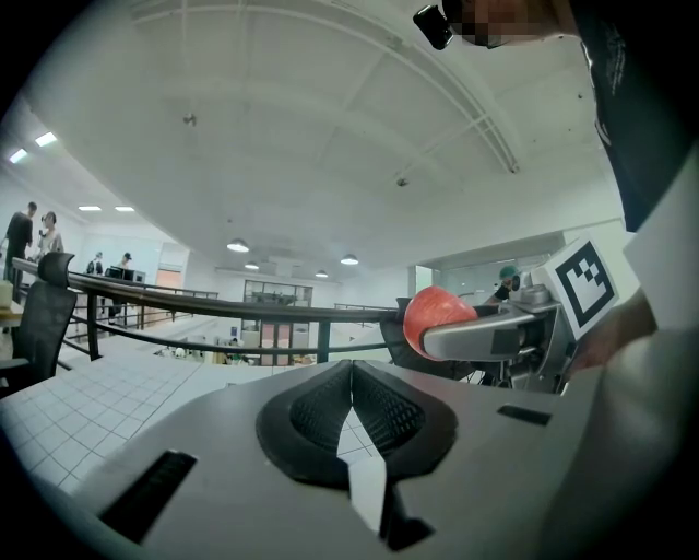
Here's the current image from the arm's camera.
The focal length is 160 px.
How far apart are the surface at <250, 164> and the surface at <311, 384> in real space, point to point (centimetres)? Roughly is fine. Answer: ~386 cm
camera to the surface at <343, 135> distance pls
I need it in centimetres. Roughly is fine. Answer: ~214 cm
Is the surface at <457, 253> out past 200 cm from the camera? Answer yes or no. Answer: yes
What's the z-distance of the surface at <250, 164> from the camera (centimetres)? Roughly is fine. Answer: ~252 cm
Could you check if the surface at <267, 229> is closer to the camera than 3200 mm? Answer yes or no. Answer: no
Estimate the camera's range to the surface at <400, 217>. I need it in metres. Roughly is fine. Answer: ~4.28 m
